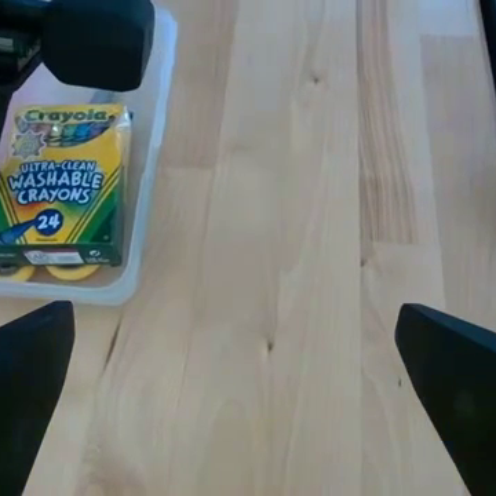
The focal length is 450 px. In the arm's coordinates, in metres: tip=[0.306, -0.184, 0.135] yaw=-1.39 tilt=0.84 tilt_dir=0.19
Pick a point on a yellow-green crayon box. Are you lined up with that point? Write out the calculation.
Yellow-green crayon box: pixel (55, 221)
Going straight down, the gripper lands at: (216, 417)
Error right in the picture ~ -0.085 m
Error up in the picture ~ 0.095 m
Picture right, in the arm's axes = (cos(yaw), sin(yaw)) = (cos(-1.39), sin(-1.39)) = (0.180, -0.984)
Picture up, in the arm's axes = (-sin(yaw), cos(yaw)) = (0.984, 0.180)
Move = error right * picture right + error up * picture up = -0.085 * (0.180, -0.984) + 0.095 * (0.984, 0.180) = (0.078, 0.101) m
Goal = tip + move = (0.306, -0.184) + (0.078, 0.101) = (0.384, -0.083) m
Distance to move = sqrt(0.078**2 + 0.101**2) = 0.128 m
Lined up (within 0.02 m)? 0.128 >= 0.02, so no
